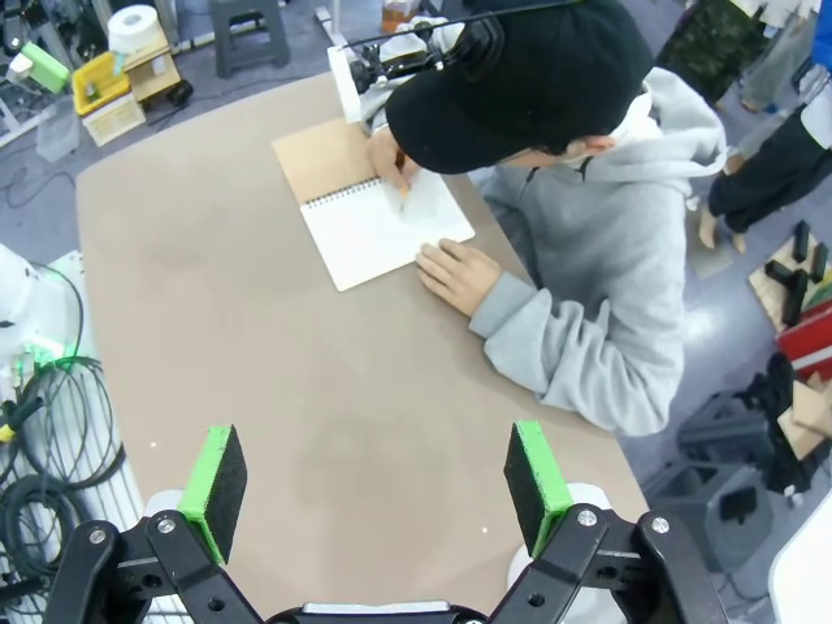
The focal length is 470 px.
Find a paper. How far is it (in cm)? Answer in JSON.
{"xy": [359, 226], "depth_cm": 64.2}
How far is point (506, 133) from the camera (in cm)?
40.7
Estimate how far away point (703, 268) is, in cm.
178.3
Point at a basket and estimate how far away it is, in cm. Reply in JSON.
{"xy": [122, 113], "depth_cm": 152.7}
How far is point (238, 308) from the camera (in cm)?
58.9
